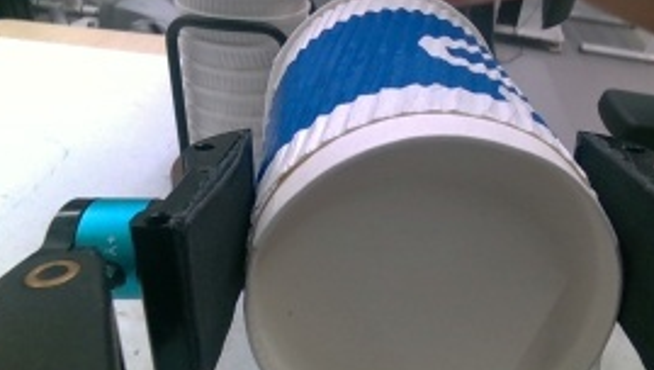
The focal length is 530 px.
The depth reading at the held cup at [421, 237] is 0.07 meters.
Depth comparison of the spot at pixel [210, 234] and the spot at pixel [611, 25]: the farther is the spot at pixel [611, 25].
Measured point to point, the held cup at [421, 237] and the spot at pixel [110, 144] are 0.39 meters apart.
